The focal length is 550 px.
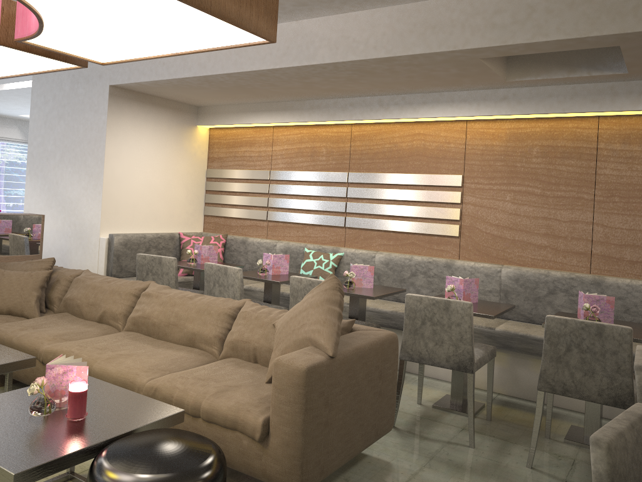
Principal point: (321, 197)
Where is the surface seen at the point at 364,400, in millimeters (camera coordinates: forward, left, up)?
(2464, -194, -903)

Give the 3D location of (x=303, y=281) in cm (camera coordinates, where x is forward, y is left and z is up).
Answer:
(351, 11, -53)

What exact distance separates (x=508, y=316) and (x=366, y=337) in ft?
6.29

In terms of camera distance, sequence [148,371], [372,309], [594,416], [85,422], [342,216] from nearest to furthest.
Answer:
[85,422] < [148,371] < [594,416] < [372,309] < [342,216]

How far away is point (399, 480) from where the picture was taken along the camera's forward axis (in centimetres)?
253

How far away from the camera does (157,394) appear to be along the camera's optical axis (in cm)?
249

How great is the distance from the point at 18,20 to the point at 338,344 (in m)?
2.04

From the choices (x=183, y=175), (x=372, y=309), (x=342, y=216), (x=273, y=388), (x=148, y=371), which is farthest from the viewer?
(x=183, y=175)

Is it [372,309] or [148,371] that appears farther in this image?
[372,309]

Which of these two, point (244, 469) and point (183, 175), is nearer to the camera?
point (244, 469)

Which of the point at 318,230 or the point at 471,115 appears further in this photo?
the point at 318,230

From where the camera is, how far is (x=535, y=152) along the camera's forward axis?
166 inches

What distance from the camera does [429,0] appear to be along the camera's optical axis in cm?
334

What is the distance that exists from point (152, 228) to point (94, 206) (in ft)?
2.07

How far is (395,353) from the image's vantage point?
2723 millimetres

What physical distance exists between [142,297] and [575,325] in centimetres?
243

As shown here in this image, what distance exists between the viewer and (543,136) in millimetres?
4182

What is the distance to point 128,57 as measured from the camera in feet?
9.06

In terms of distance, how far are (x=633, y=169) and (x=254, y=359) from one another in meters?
2.90

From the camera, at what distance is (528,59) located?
386 cm

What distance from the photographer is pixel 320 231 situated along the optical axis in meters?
5.22

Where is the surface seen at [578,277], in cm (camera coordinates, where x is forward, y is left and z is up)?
(386, -179, -56)

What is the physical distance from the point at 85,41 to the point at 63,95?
125 inches
